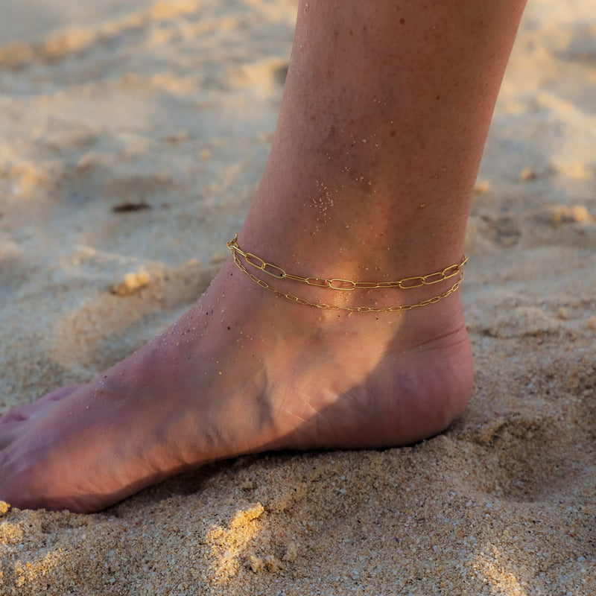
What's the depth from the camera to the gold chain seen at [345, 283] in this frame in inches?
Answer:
15.2 in
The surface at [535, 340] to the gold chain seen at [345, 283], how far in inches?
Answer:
4.4 in
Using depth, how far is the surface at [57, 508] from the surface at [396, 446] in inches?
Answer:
5.3 in
